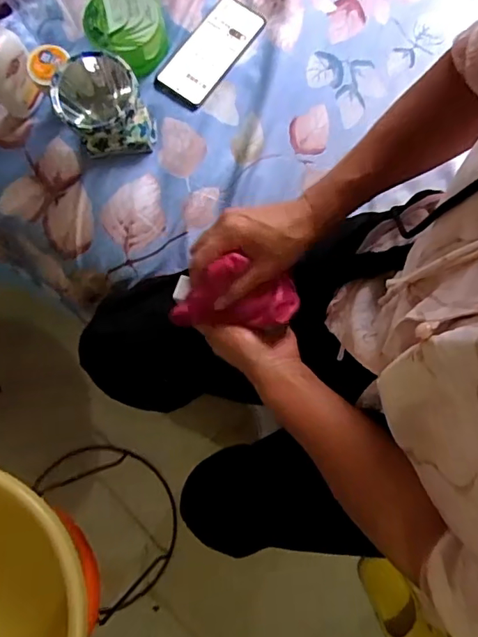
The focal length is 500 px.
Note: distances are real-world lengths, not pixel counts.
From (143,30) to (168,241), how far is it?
0.272m

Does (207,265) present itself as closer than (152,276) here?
Yes

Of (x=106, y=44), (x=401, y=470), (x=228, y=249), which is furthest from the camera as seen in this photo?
(x=106, y=44)

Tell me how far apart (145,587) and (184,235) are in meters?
0.811

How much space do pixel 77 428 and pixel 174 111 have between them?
2.592 feet

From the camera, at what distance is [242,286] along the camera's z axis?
1.587 feet

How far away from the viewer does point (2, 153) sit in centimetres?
70.0

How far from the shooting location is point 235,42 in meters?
0.685

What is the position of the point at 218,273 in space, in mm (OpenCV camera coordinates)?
(-15, -43, 474)

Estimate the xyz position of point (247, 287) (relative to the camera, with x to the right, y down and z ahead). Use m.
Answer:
(0.012, -0.030, 0.486)

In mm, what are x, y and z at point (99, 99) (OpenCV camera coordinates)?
(-167, -270, 636)

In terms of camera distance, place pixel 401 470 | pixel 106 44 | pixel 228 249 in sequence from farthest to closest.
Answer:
pixel 106 44 → pixel 228 249 → pixel 401 470

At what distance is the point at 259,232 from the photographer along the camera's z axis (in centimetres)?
47.4

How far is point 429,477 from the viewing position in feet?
1.048

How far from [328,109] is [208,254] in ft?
1.079

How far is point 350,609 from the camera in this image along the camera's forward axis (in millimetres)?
1082

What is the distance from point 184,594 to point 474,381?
1.052 meters

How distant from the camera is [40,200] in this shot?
2.229ft

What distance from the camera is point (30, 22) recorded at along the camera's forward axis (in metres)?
0.710

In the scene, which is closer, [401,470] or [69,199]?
[401,470]

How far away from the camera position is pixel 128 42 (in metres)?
0.649

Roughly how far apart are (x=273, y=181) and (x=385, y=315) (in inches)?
11.95

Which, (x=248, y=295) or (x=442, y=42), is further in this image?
(x=442, y=42)
